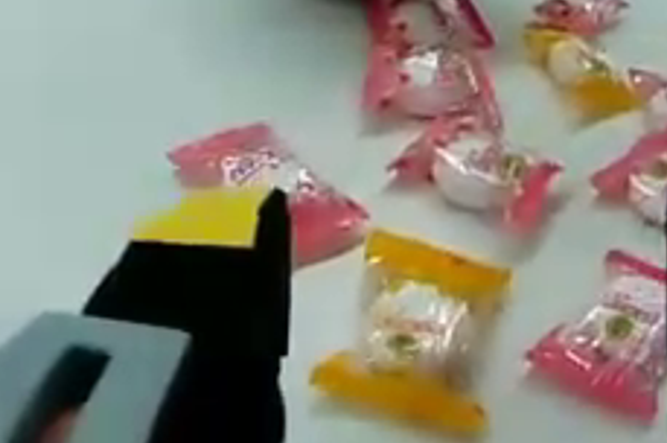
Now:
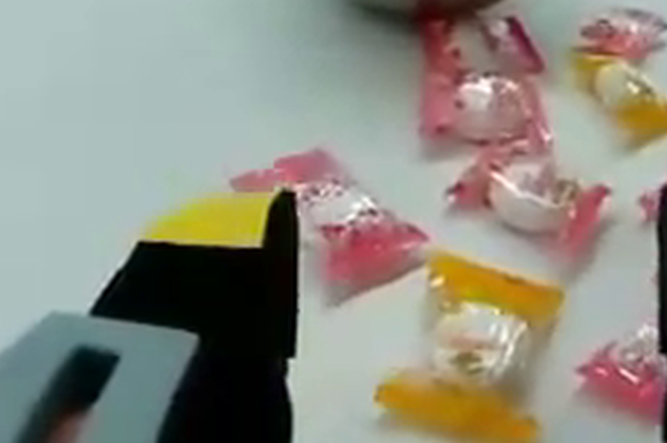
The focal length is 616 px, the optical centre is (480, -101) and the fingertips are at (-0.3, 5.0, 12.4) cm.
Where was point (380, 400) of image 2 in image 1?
[315, 384]
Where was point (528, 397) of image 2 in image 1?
[474, 383]
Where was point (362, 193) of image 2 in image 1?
[299, 167]
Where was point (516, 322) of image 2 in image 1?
[456, 303]
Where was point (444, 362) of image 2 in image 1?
[380, 345]
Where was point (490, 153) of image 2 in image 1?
[436, 128]
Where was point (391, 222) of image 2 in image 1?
[329, 197]
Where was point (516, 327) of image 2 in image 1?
[456, 309]
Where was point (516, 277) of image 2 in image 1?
[460, 256]
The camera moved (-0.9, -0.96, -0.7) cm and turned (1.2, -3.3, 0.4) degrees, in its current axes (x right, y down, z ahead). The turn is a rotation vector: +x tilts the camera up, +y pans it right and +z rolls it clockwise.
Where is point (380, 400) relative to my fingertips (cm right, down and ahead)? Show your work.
In image 1: (315, 384)
Lens distortion: too large to triangulate
Depth ≈ 14.4 cm
Right of the camera ≈ -3.2 cm
Down from the camera ≈ 15.8 cm
Offset = (right, down, depth) - fingertips = (-3.2, 15.8, 14.4) - (-0.3, 5.0, 12.4) = (-2.9, 10.8, 2.0) cm
Would the fingertips close on that exact spot? no
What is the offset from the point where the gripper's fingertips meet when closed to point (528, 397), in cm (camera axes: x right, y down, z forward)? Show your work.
In image 1: (474, 383)
Lens distortion: too large to triangulate
Depth ≈ 15.9 cm
Right of the camera ≈ 1.7 cm
Down from the camera ≈ 17.1 cm
Offset = (right, down, depth) - fingertips = (1.7, 17.1, 15.9) - (-0.3, 5.0, 12.4) = (2.0, 12.1, 3.5) cm
Would the fingertips close on that exact spot? no
